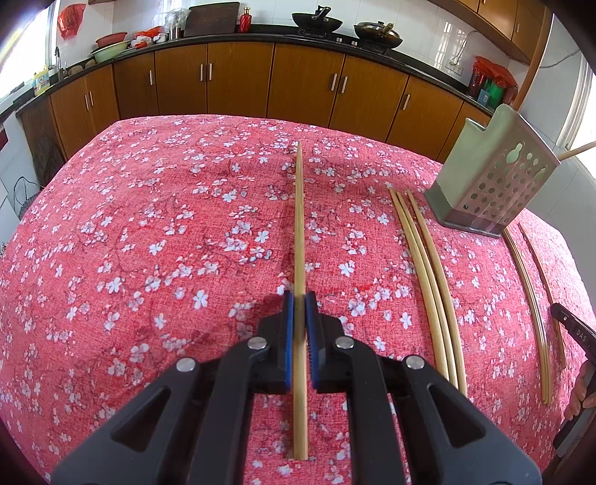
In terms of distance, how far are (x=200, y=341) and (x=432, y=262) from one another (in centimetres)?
18.2

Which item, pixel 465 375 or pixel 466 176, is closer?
pixel 465 375

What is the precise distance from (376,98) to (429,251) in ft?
4.259

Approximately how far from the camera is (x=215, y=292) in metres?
0.127

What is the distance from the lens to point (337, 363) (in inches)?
2.70

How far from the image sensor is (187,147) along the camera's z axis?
22.1cm

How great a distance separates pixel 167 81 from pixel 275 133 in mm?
1401

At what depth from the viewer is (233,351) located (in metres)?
0.069

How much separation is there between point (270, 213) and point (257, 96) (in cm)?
129.6

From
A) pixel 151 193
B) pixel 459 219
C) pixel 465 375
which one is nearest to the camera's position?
pixel 465 375

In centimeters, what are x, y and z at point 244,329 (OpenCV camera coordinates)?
(-2.9, 4.7, 11.6)

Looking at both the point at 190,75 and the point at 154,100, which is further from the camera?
the point at 154,100

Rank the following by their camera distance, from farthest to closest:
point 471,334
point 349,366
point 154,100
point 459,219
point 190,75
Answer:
point 154,100, point 190,75, point 459,219, point 471,334, point 349,366

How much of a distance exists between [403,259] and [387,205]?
6.5 cm

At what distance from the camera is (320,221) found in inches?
7.00

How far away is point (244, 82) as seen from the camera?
1.064 meters

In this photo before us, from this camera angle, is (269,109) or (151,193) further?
(269,109)

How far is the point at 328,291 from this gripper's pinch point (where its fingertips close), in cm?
2.3

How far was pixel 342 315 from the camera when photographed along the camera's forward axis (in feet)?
0.433

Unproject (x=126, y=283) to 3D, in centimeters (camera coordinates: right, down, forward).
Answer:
(-11.1, 2.6, 11.7)

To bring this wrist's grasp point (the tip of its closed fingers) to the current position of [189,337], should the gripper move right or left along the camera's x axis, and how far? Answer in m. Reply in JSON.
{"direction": "left", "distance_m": 0.058}

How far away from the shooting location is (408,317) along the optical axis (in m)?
0.137

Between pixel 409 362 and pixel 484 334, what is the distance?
0.468 feet

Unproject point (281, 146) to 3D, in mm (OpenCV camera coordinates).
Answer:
(-17, -109, 243)

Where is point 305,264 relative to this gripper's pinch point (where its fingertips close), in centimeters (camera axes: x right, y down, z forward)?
(0.6, -2.1, 2.0)

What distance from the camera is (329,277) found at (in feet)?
0.483

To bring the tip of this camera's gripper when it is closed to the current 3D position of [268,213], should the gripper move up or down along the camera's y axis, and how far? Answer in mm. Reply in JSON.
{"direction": "up", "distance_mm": 58}
